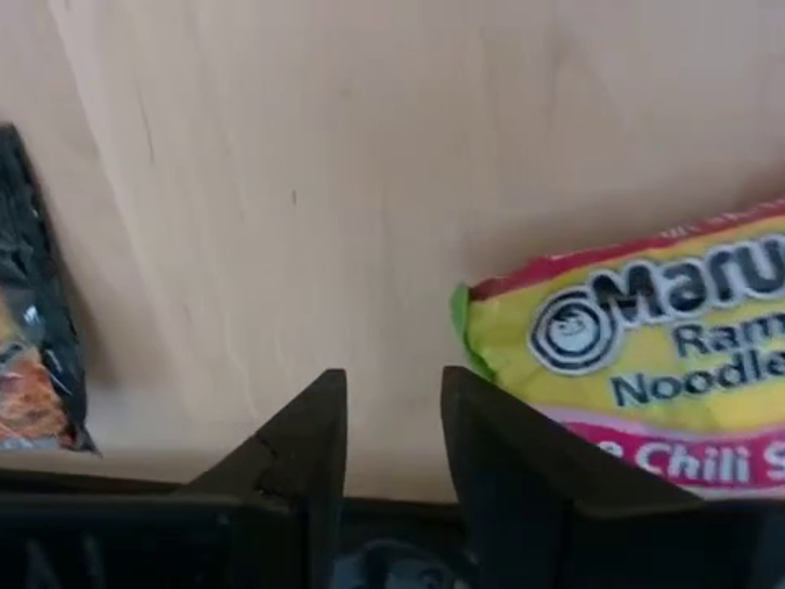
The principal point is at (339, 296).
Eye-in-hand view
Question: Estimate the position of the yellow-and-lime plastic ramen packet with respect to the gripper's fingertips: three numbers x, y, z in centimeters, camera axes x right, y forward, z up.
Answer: [6.9, 1.6, 0.9]

